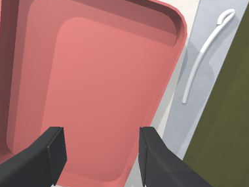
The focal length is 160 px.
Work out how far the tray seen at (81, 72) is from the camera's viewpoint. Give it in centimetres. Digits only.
22.4
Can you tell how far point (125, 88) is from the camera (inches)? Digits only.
9.1
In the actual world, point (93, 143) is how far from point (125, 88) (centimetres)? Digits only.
10.6
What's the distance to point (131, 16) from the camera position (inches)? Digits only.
8.1
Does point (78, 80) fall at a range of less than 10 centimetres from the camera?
no
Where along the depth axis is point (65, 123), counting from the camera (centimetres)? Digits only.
24.5
